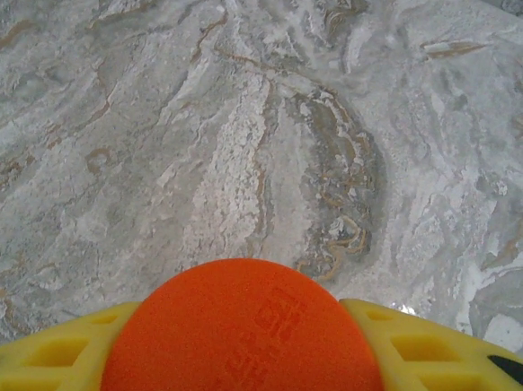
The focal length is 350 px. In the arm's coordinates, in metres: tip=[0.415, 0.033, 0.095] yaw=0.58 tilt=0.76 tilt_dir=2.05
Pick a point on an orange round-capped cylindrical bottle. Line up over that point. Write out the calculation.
Orange round-capped cylindrical bottle: pixel (244, 321)
Spot straight below the gripper: (240, 319)
Error right in the picture ≈ -0.002 m
Error up in the picture ≈ 0.001 m
Picture right, in the arm's axes = (cos(yaw), sin(yaw)) = (cos(0.58), sin(0.58)) = (0.836, 0.548)
Picture up, in the arm's axes = (-sin(yaw), cos(yaw)) = (-0.548, 0.836)
Move = error right × picture right + error up × picture up = -0.002 × (0.836, 0.548) + 0.001 × (-0.548, 0.836) = (-0.002, 0.000) m
Goal = tip + move = (0.415, 0.033) + (-0.002, 0.000) = (0.413, 0.033) m
Length of the move = √((-0.002)² + 0.000²) = 0.002 m
Lined up before moving (within 0.02 m)? 0.002 < 0.02, so yes
